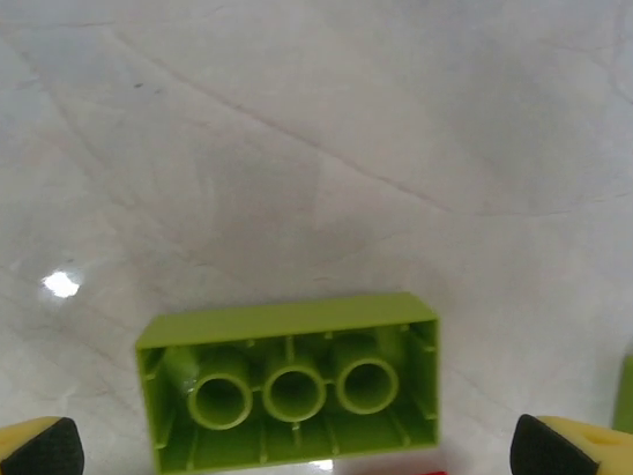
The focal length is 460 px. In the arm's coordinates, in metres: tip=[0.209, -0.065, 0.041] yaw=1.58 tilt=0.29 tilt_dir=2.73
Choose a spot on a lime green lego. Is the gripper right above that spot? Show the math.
Lime green lego: at (274, 384)
Spot straight below the gripper: (291, 421)
Offset right in the image ≈ -0.003 m
Offset up in the image ≈ 0.006 m
Image right, in the arm's axes = (cos(yaw), sin(yaw)) = (cos(1.58), sin(1.58)) = (-0.009, 1.000)
Image up, in the arm's axes = (-sin(yaw), cos(yaw)) = (-1.000, -0.009)
Move = offset right · image right + offset up · image up = -0.003 · (-0.009, 1.000) + 0.006 · (-1.000, -0.009) = (-0.006, -0.003) m
Goal = tip + move = (0.209, -0.065) + (-0.006, -0.003) = (0.203, -0.068) m
Length of the move = √((-0.006)² + (-0.003)²) = 0.007 m
Lined up (within 0.02 m)? 0.007 < 0.02, so yes
